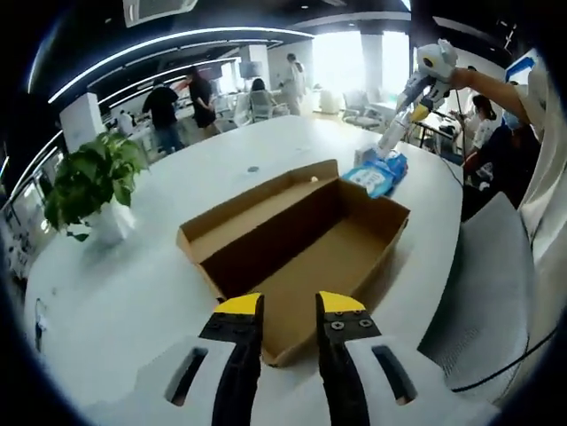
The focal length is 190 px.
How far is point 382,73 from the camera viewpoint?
130.29 inches

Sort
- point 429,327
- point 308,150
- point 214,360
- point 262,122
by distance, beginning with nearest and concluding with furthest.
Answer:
point 214,360 → point 429,327 → point 308,150 → point 262,122

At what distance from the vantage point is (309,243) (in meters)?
0.341

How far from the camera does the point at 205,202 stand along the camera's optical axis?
0.464 meters

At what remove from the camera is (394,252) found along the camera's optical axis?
1.006ft

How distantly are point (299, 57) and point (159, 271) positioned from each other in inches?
239.95

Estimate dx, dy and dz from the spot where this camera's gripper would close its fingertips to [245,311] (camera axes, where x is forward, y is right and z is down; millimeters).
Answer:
(-39, -21, 2)

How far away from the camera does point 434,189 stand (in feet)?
1.488

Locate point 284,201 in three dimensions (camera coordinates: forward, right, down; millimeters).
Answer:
(334, -10, -17)

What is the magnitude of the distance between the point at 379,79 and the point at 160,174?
16.653 feet

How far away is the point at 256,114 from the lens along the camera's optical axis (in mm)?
2739

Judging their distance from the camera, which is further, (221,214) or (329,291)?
(221,214)

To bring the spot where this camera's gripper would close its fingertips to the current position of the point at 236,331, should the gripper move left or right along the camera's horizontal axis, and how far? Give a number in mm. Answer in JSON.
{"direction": "left", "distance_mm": 22}

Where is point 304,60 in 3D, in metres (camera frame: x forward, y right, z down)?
(4.136, 0.405, -4.374)

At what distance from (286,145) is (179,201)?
464mm

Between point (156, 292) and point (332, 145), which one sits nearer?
point (156, 292)

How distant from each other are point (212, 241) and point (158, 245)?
0.201m

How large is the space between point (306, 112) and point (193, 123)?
254.2 cm

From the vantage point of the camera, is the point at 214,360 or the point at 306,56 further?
the point at 306,56

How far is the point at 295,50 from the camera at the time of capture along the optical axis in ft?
13.473

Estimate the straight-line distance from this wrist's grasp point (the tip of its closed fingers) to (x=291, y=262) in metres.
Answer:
0.190

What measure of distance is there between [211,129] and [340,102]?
11.508ft

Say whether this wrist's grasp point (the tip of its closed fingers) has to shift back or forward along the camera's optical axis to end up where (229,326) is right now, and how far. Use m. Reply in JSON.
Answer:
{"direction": "back", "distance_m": 0.052}

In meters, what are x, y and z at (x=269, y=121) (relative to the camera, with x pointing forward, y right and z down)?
(1.122, -0.135, -0.591)

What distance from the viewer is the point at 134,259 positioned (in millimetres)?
316

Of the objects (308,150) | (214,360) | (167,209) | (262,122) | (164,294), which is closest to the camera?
(214,360)

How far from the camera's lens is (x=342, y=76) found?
3.880 m
